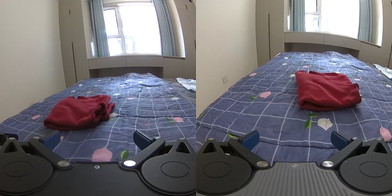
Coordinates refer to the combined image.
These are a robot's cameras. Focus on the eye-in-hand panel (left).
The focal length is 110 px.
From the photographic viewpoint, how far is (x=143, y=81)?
988mm

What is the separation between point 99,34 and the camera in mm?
2183

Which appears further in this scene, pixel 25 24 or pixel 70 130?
pixel 25 24

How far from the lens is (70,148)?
26.1 centimetres

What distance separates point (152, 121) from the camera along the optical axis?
33.8 centimetres

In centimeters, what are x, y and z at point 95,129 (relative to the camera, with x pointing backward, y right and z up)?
(-33.2, -0.9, -9.4)

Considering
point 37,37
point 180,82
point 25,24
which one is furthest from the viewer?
point 37,37

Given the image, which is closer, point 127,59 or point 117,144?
point 117,144

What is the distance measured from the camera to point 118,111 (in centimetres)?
44.5

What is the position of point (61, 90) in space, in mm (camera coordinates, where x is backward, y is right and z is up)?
(-2124, -716, 153)

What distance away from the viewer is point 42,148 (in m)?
0.069

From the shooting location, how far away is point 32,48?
1376mm

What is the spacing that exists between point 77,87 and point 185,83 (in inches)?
43.11

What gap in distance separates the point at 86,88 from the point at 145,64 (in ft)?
4.272

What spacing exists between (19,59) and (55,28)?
42.81 inches

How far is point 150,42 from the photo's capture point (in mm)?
2045

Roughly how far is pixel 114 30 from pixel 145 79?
1.849 meters
